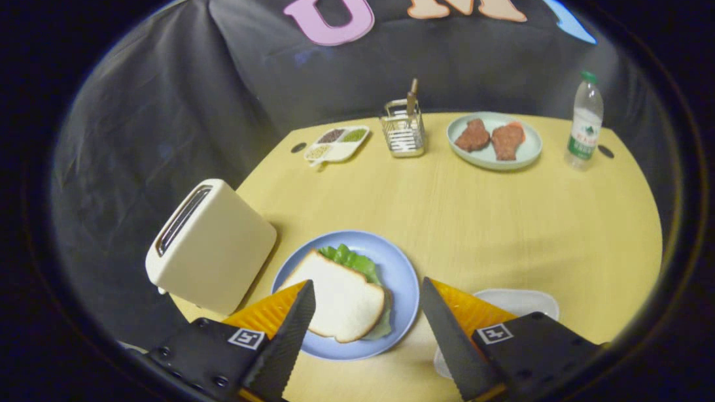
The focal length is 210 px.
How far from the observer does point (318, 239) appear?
1.051 feet

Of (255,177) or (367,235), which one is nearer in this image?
(367,235)

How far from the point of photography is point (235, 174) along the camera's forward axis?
0.782 meters

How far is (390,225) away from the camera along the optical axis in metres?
0.337

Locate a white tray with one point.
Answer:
[523,302]

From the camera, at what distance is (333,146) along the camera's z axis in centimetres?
54.5

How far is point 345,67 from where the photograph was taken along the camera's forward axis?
55.4 cm

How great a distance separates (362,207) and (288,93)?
2.093 feet

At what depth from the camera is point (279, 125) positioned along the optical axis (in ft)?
2.756

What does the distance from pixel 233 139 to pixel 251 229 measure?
62.6 cm

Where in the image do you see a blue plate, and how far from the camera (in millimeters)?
(401, 280), 248 millimeters

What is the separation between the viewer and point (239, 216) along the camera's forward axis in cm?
31.1

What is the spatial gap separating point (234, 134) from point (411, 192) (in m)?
0.767

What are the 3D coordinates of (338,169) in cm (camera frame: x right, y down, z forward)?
(-4.5, -8.3, 49.1)

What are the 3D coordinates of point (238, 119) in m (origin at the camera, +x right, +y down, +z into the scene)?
(-0.500, -0.384, 0.733)

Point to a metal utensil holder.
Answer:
(403, 129)

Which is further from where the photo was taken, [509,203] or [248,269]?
[248,269]

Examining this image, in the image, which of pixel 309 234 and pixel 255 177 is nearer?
pixel 309 234

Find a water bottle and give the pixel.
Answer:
(585, 122)

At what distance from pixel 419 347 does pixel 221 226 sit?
0.332 meters

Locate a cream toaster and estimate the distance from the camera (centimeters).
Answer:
(210,247), 26.2 centimeters

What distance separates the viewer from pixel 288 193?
48.9 centimetres
